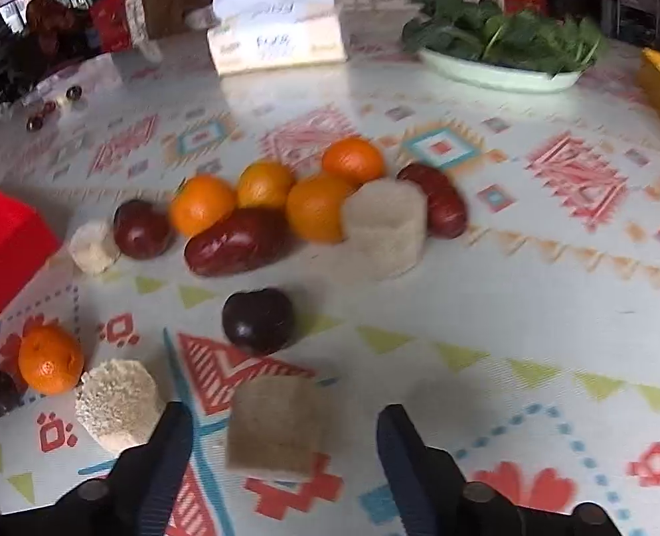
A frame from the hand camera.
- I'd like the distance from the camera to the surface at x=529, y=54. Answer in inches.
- 10.4 inches
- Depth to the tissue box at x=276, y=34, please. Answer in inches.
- 13.8 inches
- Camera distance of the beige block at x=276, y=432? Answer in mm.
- 113 millimeters
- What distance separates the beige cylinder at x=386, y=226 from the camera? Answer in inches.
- 6.1 inches
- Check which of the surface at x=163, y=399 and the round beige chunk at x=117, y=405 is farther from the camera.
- the surface at x=163, y=399
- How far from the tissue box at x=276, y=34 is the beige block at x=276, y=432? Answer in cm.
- 36.8 centimeters
